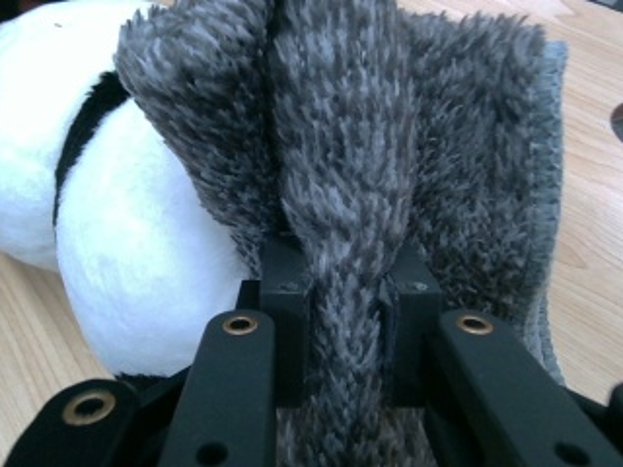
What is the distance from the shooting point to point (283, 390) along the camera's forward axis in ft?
0.258

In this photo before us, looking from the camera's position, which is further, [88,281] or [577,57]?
[577,57]

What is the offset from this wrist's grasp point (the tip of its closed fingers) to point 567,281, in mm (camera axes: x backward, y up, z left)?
(-88, -16, -115)

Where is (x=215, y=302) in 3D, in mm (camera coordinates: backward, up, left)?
(-102, -17, 24)

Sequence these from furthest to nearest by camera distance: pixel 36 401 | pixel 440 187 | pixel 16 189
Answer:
pixel 36 401 → pixel 16 189 → pixel 440 187

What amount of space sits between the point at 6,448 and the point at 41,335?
53mm

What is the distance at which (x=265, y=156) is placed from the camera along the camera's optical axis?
0.283 ft

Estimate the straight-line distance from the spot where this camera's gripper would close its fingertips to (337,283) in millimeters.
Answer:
32

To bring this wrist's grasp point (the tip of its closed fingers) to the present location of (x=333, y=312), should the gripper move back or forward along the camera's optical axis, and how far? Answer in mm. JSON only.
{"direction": "back", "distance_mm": 32}

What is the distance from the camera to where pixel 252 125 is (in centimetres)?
8.1

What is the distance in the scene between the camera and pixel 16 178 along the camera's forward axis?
0.144m

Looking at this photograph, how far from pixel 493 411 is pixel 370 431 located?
0.112ft

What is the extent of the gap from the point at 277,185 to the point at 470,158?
0.044 metres

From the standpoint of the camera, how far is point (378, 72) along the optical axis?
7.8cm

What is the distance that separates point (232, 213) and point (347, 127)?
0.031 meters

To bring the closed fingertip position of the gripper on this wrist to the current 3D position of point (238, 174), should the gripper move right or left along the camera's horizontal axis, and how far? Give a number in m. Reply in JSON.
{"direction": "left", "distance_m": 0.020}

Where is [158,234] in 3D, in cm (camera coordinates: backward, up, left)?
(-10.7, 0.0, 3.9)

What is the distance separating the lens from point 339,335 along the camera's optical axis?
0.080 meters

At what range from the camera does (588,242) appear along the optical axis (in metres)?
0.210

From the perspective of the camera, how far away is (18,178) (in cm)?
14.4

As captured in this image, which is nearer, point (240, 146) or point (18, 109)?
point (240, 146)

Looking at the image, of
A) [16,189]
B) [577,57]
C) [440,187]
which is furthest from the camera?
[577,57]

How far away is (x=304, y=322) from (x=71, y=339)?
185 mm

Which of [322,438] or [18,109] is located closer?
[322,438]

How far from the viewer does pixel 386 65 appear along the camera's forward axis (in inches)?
3.06

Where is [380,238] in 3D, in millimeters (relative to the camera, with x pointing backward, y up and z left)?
(-81, -1, -13)
